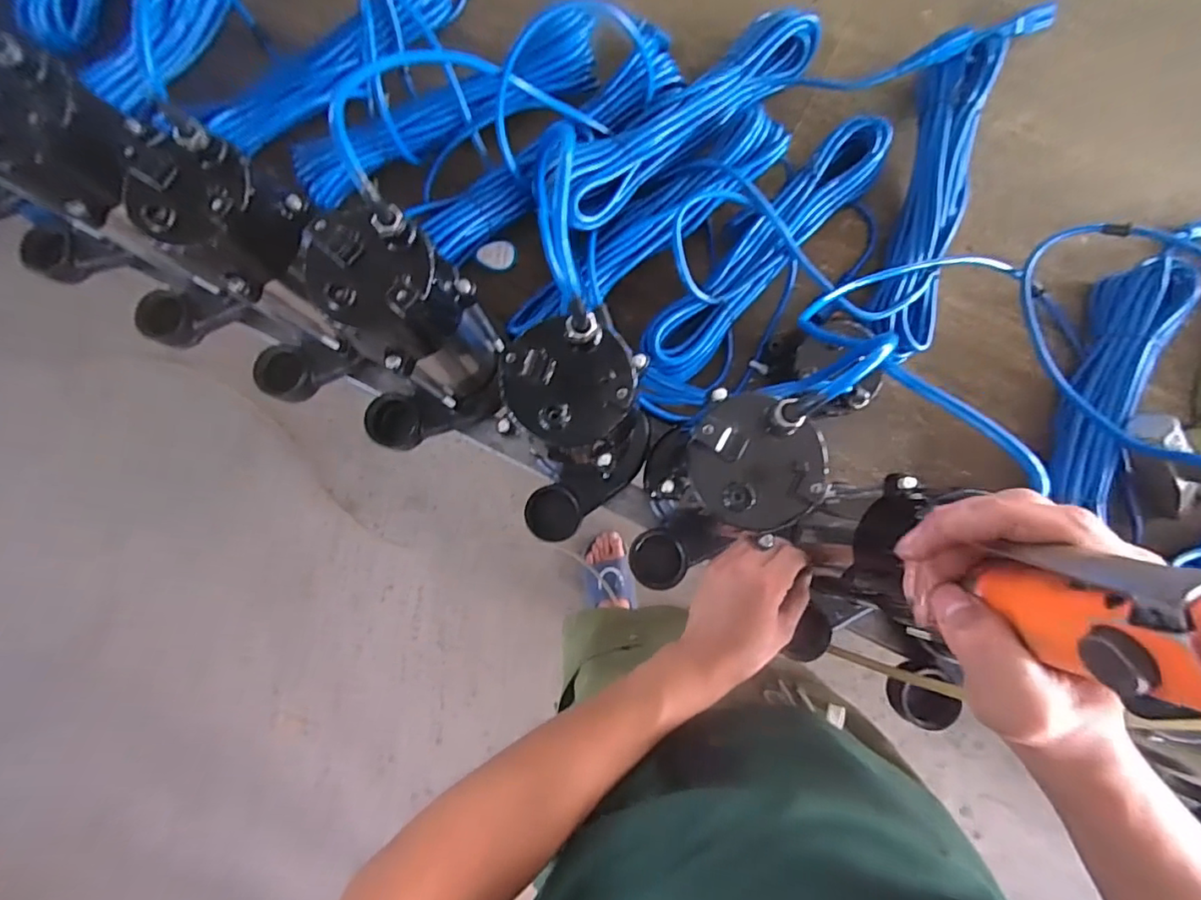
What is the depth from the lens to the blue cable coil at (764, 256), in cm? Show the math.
Edges: (880, 119), (653, 371)
True span across the line of sight ≈ 34.4 cm
Span in the image = √((880 − 653)² + (371 − 119)²) = 339 px
Focal length ≈ 550 px
Distance = focal length × true span ÷ span in the image = 550 × 34.4 ÷ 339 = 55.8 cm
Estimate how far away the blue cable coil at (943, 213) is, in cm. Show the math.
Edges: (990, 28), (903, 357)
True span across the line of sight ≈ 34.6 cm
Span in the image = √((990 − 903)² + (357 − 28)²) = 340 px
Distance = focal length × true span ÷ span in the image = 550 × 34.6 ÷ 340 = 56.0 cm
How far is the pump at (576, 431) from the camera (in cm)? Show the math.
Edges: (538, 323), (576, 531)
True span across the line of sight ≈ 16.9 cm
Span in the image = √((576 − 538)² + (531 − 323)²) = 211 px
Distance = focal length × true span ÷ span in the image = 550 × 16.9 ÷ 211 = 44.1 cm
